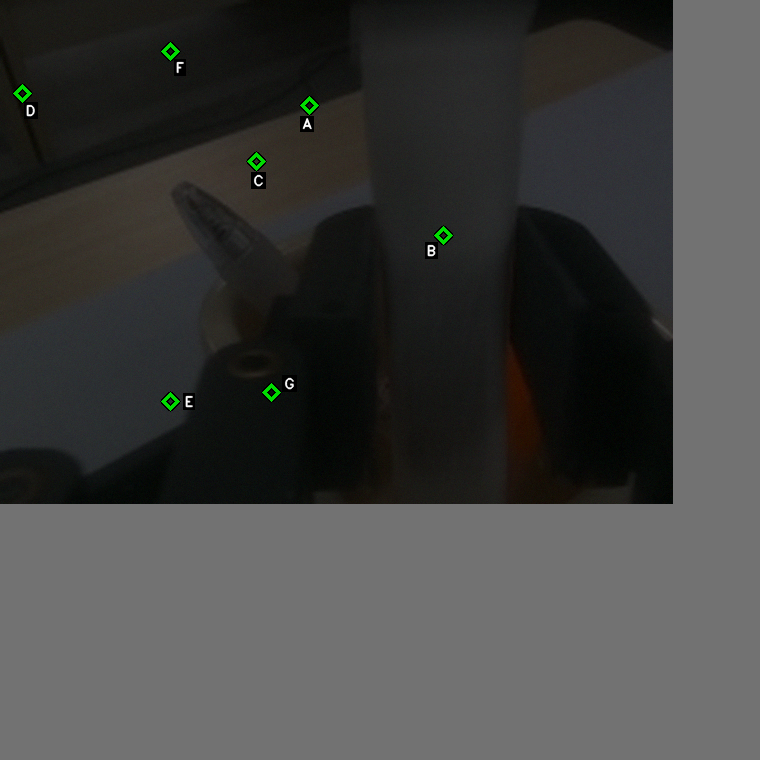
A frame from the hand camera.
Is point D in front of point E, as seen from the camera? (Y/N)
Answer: N.
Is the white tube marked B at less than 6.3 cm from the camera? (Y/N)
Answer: N.
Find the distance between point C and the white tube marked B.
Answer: 29.3 cm.
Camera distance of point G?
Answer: 6.6 cm.
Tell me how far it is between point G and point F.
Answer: 184.5 cm.
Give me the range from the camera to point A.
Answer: 160.2 cm.
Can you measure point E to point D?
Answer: 125.7 cm.
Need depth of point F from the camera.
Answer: 176.6 cm.
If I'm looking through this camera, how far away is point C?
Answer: 37.2 cm.
